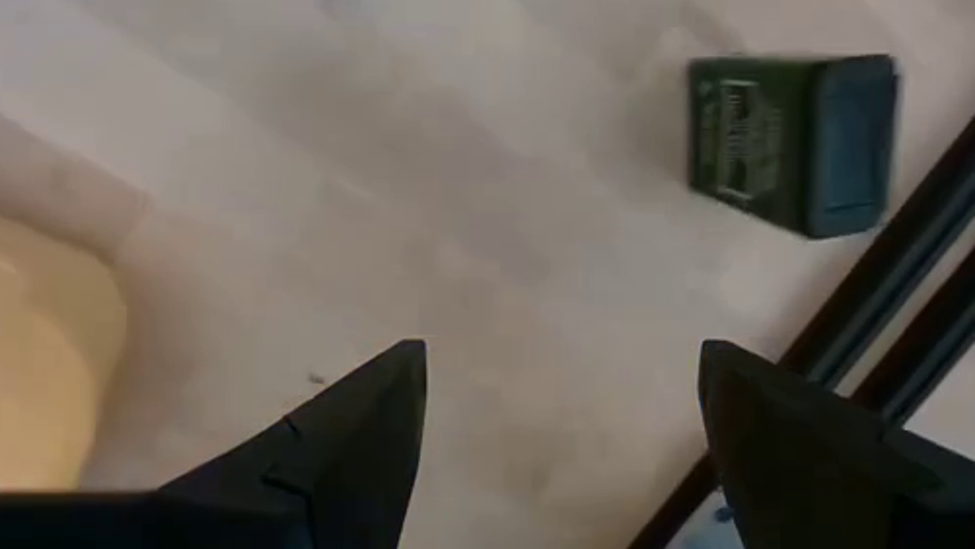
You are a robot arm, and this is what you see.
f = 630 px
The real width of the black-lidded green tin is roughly 55 mm.
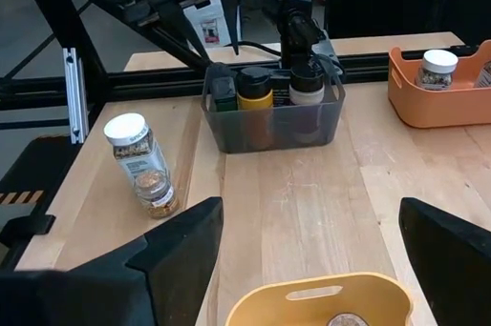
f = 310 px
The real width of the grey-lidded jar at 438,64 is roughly 40 mm.
